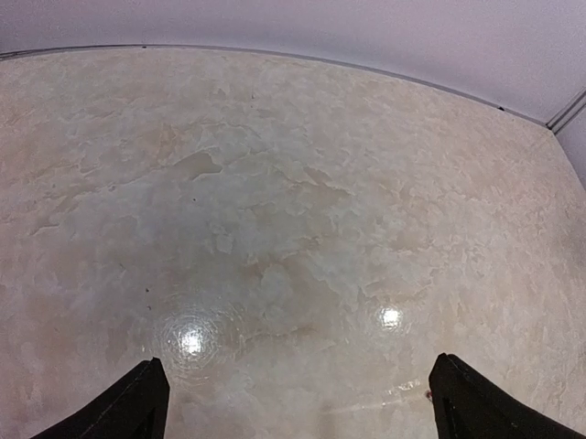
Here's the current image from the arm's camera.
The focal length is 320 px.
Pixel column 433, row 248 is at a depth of 304 mm.
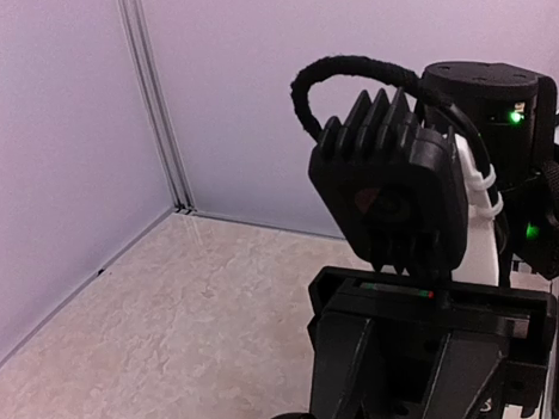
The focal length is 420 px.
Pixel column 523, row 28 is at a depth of 440 mm.
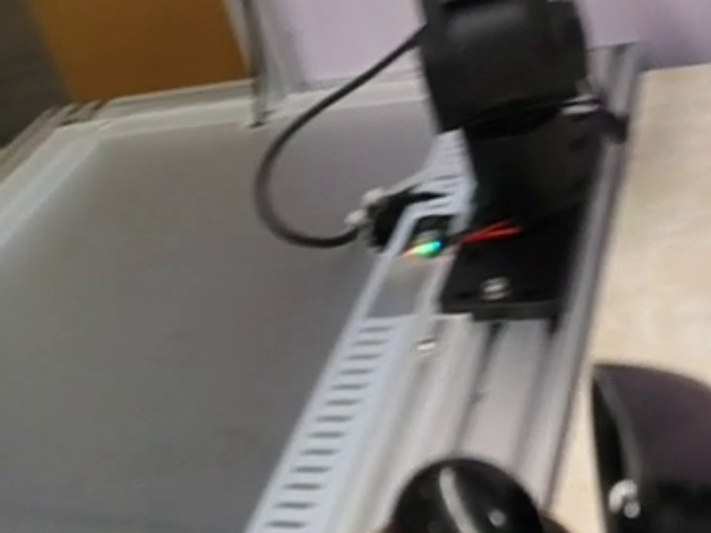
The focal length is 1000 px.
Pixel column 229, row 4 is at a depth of 781 mm.
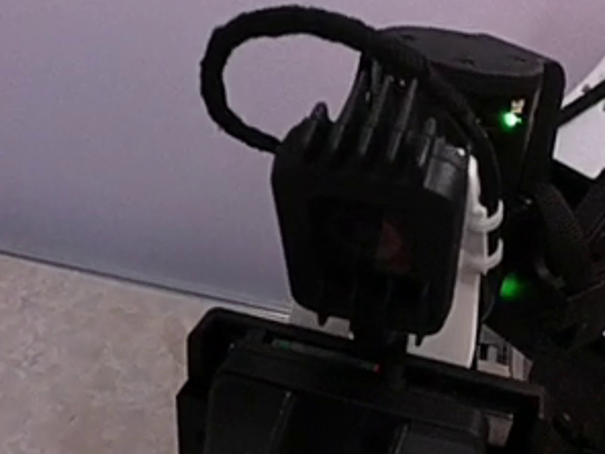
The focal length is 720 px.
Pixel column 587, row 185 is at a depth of 291 mm.
